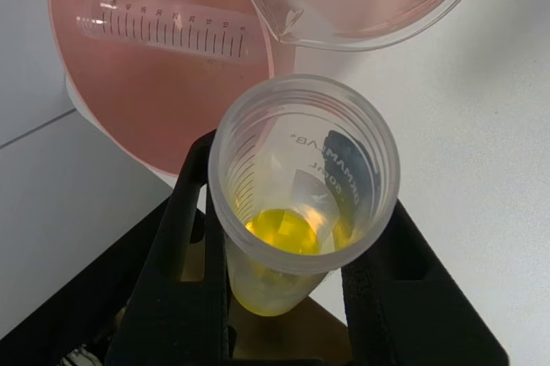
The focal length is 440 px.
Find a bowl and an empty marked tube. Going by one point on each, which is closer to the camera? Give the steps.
Bowl: at (149, 74), depth ≈ 29.9 cm
Empty marked tube: at (169, 31), depth ≈ 24.7 cm
Compare the depths: 24.7 < 29.9
Closer to the camera: empty marked tube
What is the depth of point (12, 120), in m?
0.381
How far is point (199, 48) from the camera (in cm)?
24.9
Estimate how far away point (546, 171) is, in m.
0.226
